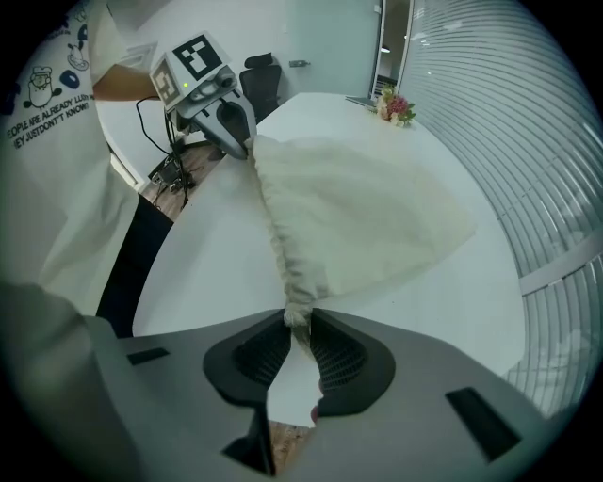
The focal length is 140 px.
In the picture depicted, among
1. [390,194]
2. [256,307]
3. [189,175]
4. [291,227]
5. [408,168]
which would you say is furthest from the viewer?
[189,175]

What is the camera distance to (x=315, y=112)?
37.0 centimetres

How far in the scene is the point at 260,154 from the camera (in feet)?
0.62

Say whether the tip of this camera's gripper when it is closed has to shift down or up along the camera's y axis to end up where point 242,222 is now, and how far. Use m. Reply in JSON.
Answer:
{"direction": "up", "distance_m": 0.073}

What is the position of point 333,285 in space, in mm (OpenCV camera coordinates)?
(31, 44, 129)

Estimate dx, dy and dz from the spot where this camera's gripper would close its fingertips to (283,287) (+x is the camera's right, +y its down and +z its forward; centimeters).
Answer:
(-0.9, -0.9, 1.8)

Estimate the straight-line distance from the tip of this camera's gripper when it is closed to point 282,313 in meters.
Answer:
0.01

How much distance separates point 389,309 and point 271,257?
0.12m

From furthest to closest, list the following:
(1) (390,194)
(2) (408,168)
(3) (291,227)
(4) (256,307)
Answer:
(2) (408,168) > (1) (390,194) > (3) (291,227) > (4) (256,307)

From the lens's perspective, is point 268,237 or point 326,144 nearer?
point 268,237

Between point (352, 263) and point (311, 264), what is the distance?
41 mm

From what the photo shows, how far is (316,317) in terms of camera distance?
0.307 ft

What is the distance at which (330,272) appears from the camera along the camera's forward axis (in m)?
0.13

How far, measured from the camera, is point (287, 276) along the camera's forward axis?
130 millimetres

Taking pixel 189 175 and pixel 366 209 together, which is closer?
pixel 366 209

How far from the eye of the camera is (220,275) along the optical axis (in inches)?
5.16

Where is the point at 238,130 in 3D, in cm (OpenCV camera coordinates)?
(-10.1, -17.8, 18.8)

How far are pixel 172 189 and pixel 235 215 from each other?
2107 mm

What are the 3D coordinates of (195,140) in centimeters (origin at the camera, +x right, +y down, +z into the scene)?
(-172.8, -161.9, 173.0)

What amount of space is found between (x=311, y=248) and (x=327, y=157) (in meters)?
0.17

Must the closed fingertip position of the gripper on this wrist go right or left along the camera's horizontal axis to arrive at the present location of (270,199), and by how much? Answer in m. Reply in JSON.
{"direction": "left", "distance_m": 0.029}

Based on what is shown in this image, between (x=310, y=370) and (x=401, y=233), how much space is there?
16.7 centimetres

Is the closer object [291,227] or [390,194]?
[291,227]

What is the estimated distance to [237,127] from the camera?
18.5 centimetres

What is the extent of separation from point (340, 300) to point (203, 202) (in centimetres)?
21.8

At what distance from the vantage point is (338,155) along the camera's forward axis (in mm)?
220

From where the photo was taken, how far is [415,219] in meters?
0.15
